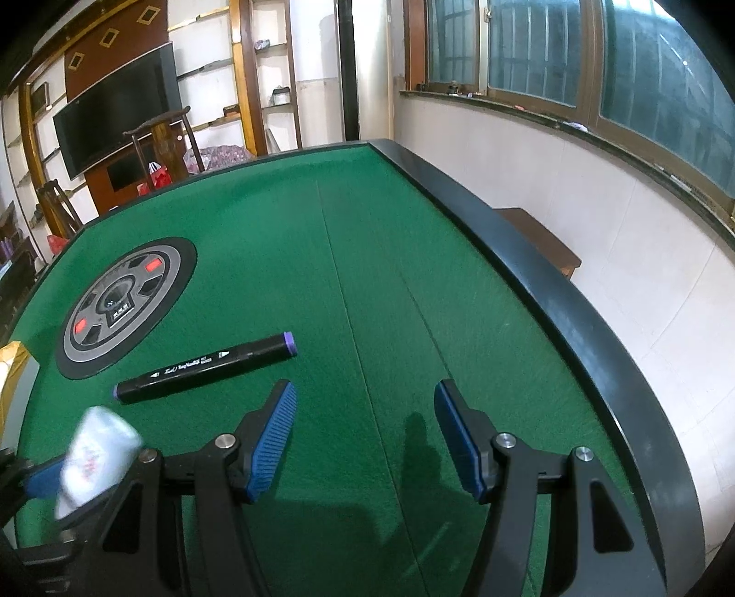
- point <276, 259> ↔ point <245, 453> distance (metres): 0.207
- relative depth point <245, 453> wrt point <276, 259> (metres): -0.181
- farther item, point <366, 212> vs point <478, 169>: point <478, 169>
